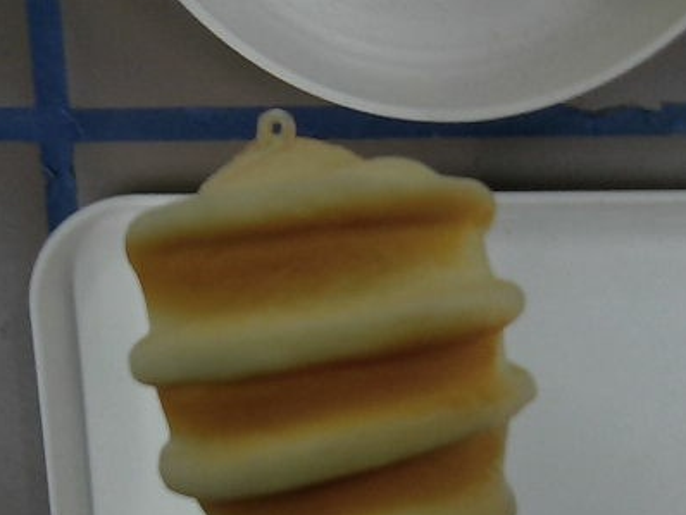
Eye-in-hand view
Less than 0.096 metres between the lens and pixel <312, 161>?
nope
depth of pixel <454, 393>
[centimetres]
11.6
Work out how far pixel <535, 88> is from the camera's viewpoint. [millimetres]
228
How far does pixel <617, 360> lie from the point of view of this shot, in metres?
0.271
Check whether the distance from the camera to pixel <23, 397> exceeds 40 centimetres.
nope
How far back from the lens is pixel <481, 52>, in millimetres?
241
